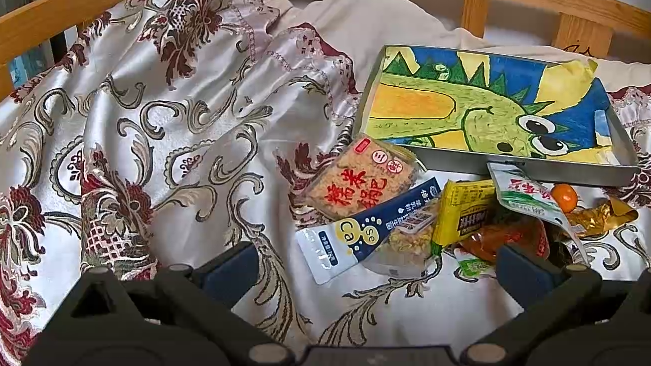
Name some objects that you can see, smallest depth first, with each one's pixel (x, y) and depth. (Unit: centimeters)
1. green and white packet: [515, 192]; 28.9 cm
2. clear plastic snack bag: [406, 253]; 29.1 cm
3. yellow snack packet: [465, 206]; 29.4 cm
4. green and white packet: [471, 266]; 29.8 cm
5. gold foil wrapper: [612, 214]; 33.3 cm
6. small orange fruit: [564, 195]; 36.3 cm
7. clear plastic snack bag: [370, 172]; 37.1 cm
8. colorful drawing: [445, 99]; 53.2 cm

